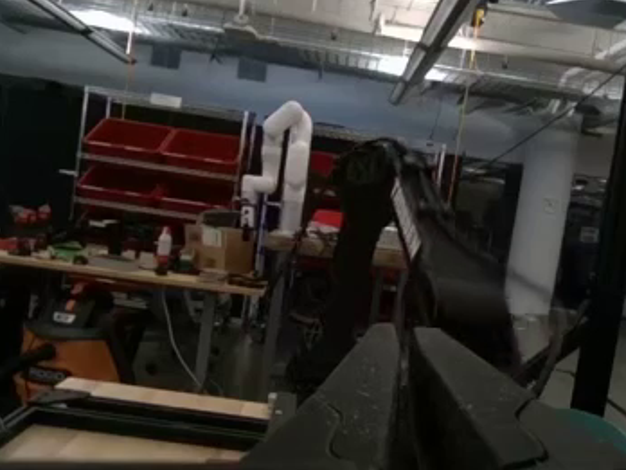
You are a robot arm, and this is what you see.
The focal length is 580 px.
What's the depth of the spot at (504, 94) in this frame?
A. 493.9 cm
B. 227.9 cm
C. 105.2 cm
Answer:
A.
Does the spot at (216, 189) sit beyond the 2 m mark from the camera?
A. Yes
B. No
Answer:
A.
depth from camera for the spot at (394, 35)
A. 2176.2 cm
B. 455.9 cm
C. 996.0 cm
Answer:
B.
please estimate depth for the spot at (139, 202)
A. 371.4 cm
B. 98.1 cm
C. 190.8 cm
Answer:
A.
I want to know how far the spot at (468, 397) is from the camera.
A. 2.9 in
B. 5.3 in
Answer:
A.
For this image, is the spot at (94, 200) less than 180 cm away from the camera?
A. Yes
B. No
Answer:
B.
